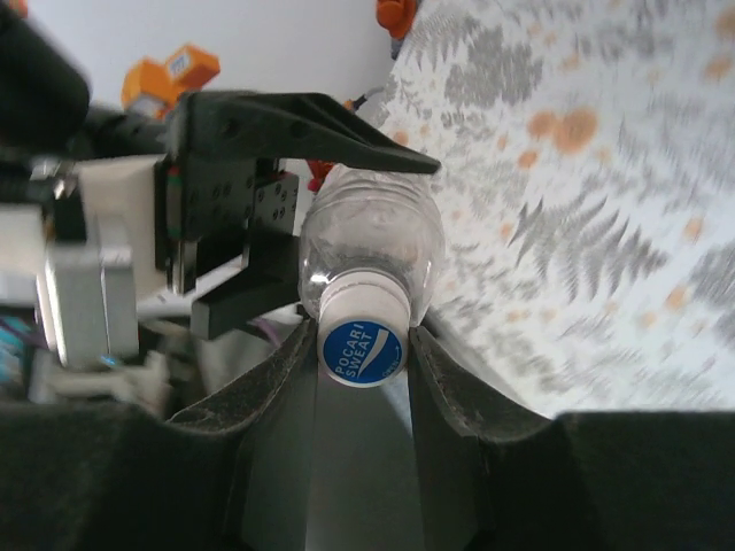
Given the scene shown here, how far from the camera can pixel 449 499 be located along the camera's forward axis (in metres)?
0.031

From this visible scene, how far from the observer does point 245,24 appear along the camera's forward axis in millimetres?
652

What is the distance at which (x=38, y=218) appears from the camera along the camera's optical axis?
129 mm

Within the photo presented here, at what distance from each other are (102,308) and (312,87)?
0.686 m

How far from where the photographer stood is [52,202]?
0.421 feet

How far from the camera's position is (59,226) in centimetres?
13.1

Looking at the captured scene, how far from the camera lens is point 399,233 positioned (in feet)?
0.600

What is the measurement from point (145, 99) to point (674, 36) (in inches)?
25.28

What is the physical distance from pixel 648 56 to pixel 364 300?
1.388 feet

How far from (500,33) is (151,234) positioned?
52.7cm

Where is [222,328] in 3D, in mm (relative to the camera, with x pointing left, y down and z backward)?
(67, 25, -206)

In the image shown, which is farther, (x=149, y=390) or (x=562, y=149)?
(x=149, y=390)

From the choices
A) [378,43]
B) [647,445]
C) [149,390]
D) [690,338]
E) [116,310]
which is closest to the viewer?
[647,445]

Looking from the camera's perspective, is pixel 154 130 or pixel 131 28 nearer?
pixel 154 130

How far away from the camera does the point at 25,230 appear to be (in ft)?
0.422

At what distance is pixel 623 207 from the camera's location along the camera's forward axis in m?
0.406

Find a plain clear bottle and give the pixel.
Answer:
(370,234)

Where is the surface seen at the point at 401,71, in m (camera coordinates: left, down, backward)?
(-0.049, -0.316, -0.704)

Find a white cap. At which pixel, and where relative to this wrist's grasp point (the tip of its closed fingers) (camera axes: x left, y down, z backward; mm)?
[362, 330], offset (0, -2, 14)
